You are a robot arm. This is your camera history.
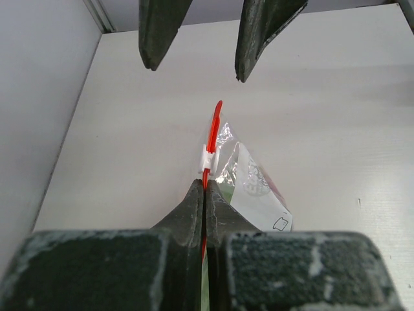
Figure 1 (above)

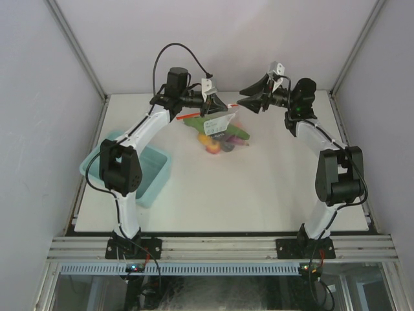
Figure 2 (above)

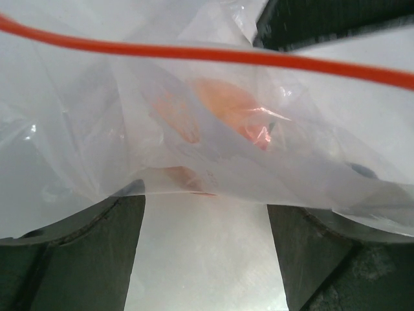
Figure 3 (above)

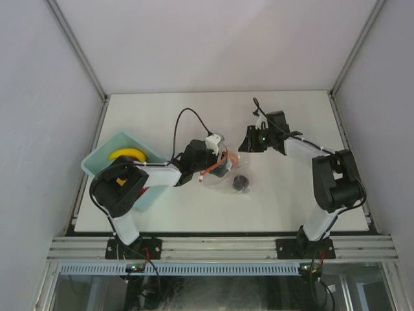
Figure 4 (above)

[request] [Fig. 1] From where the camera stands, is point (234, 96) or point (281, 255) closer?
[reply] Point (281, 255).
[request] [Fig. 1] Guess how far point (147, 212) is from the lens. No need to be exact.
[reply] 41 centimetres.
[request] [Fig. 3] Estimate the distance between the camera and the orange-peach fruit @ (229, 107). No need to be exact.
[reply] 21 centimetres.
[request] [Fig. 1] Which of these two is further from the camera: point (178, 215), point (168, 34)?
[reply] Point (168, 34).
